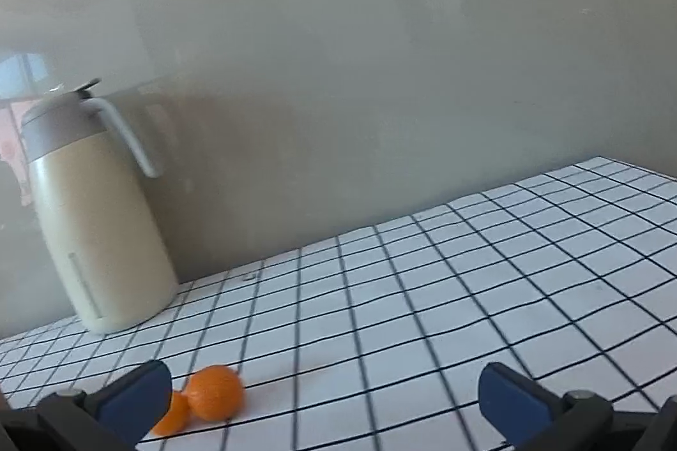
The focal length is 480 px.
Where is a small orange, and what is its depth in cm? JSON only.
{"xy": [215, 391], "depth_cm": 29.0}
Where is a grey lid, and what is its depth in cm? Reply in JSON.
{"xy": [59, 120], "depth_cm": 43.9}
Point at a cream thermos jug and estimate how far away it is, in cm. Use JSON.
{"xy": [98, 227], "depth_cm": 46.9}
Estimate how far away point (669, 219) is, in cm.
34.8
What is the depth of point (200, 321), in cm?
46.9
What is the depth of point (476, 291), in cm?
36.1
